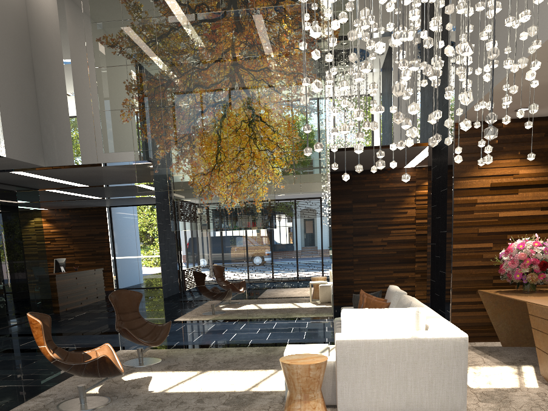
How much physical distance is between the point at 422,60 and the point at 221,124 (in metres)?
3.14

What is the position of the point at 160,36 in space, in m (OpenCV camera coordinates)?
(-1.54, -2.21, 7.86)

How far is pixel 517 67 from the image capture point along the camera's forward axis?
2.41 metres

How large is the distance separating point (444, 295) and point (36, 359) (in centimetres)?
572

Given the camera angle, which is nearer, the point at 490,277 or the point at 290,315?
the point at 490,277

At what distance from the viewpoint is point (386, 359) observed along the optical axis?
4.00m

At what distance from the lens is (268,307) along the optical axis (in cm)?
842

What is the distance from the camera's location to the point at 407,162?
10.5 metres

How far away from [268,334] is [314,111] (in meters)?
3.30

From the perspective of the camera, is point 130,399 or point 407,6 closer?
point 130,399

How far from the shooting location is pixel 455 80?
6964 mm

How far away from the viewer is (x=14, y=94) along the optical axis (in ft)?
27.4

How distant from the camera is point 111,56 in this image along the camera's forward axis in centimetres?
792

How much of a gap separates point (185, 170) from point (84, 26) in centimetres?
301

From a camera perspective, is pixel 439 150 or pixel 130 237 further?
pixel 130 237

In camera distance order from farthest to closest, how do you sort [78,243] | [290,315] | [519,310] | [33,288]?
[78,243], [33,288], [290,315], [519,310]

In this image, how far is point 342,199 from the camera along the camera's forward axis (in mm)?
11324

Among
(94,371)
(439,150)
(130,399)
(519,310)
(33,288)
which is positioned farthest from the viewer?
(33,288)

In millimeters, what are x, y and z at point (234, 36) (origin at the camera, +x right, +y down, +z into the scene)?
(-533, -2185, 7759)

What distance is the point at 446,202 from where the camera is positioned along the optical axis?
7253 mm

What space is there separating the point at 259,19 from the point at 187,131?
67.5 inches

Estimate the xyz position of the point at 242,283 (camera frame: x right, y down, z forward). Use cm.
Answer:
(-52, 125, 849)

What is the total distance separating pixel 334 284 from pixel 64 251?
35.5ft
